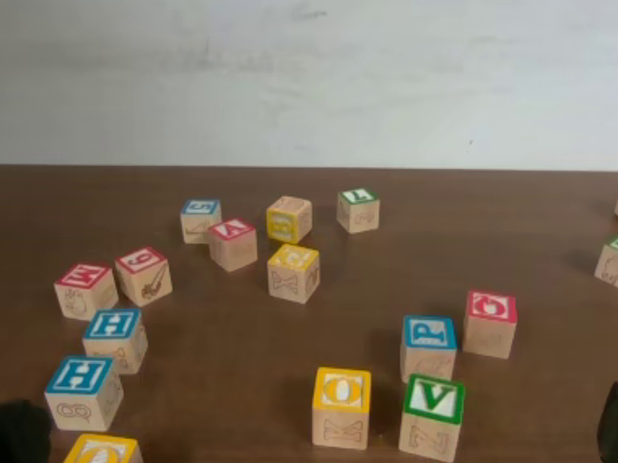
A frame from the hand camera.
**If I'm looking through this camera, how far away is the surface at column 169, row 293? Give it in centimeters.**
41.7 cm from the camera.

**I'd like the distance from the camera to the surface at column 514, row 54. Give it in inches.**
It's about 21.8 in away.

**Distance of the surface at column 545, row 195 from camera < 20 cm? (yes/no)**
No

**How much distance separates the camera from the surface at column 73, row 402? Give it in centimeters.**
Roughly 28.7 cm from the viewpoint.

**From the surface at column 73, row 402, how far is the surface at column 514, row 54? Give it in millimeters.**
That's roughly 516 mm.

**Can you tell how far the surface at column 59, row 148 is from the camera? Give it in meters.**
Depth: 0.641 m.

